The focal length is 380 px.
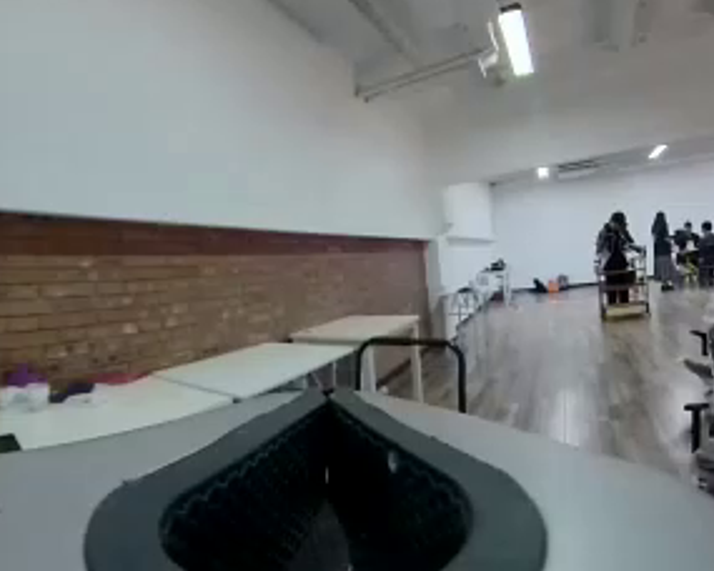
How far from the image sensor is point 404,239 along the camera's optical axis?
3912 millimetres

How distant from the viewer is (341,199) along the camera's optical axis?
2.83 metres

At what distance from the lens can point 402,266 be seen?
4.19m

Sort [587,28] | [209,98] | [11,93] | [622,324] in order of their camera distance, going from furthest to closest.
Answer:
[622,324], [587,28], [209,98], [11,93]

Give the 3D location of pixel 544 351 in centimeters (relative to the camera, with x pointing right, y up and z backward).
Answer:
(206.7, -77.7, -404.2)

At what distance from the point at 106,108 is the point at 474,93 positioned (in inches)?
172.76

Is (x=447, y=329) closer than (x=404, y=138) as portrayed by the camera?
No

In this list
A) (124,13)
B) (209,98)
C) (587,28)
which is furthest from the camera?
(587,28)

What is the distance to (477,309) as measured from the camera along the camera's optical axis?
20.776 feet

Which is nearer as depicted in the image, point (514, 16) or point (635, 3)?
point (514, 16)

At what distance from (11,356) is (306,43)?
9.011 feet

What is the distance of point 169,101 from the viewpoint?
1.49 metres

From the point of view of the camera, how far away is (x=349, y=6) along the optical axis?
7.658 ft

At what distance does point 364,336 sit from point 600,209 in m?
5.58

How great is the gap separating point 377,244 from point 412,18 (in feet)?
7.02

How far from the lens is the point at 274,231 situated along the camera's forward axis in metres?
2.35

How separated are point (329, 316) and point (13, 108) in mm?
2344

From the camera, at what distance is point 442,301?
475.9 cm

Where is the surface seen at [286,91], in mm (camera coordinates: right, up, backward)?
(-465, 1299, -2272)

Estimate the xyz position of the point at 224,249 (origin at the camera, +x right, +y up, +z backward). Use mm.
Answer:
(-725, 185, -1975)

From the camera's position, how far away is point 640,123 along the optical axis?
11.216ft

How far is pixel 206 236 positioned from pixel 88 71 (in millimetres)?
989

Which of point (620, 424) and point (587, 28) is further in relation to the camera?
point (587, 28)
